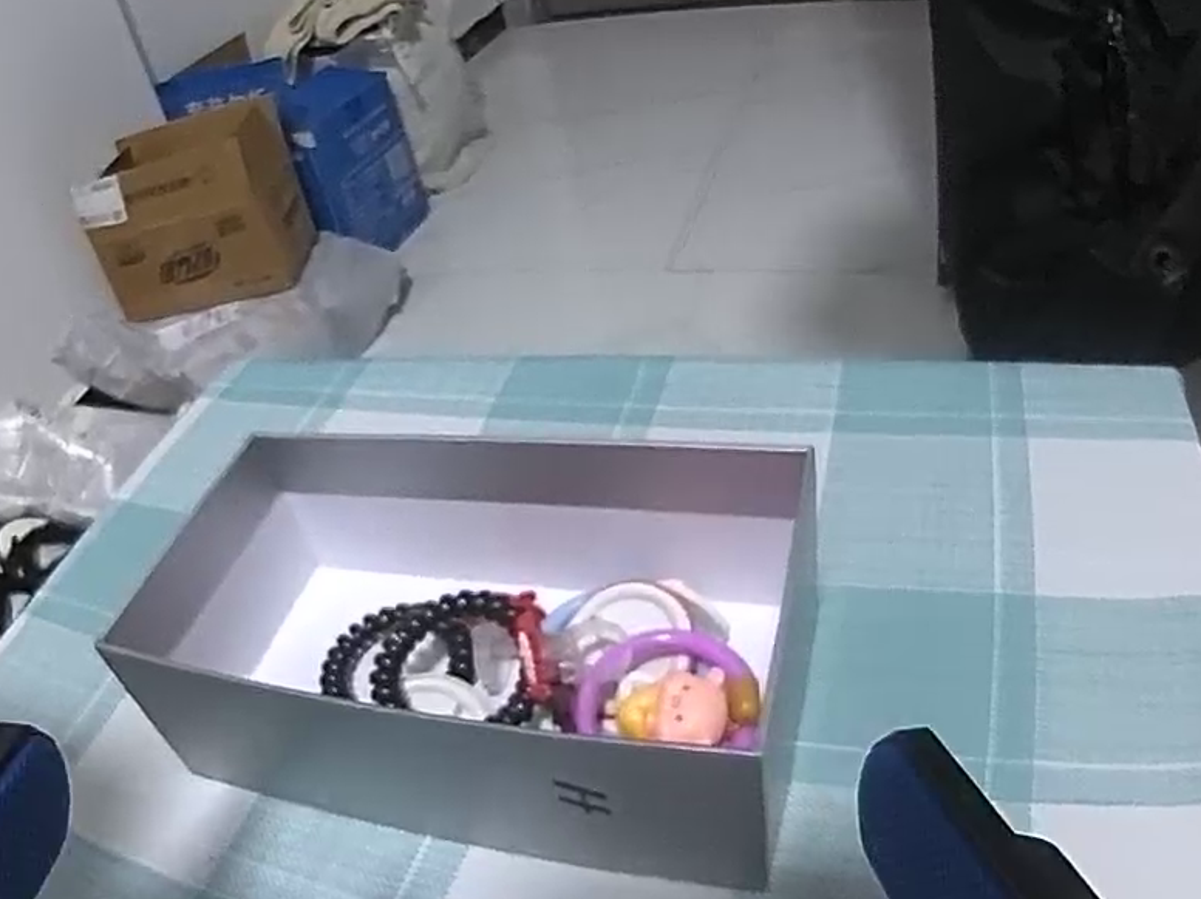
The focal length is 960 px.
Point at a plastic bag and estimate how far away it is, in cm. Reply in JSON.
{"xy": [347, 294], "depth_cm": 126.0}
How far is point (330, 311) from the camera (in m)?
1.231
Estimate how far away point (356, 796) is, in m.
0.245
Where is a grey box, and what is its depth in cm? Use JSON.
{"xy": [320, 530], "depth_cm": 33.0}
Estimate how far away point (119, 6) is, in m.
1.266
